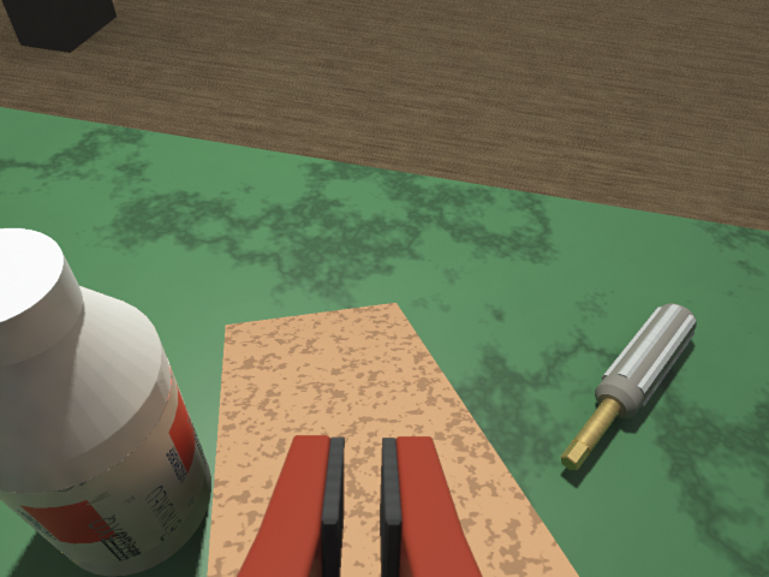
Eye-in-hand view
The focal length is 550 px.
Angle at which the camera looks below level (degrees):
48°
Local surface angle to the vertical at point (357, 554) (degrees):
63°
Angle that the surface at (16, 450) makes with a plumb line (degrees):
31°
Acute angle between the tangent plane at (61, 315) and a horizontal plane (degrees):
90°
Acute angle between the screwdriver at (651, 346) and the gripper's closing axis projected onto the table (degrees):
46°
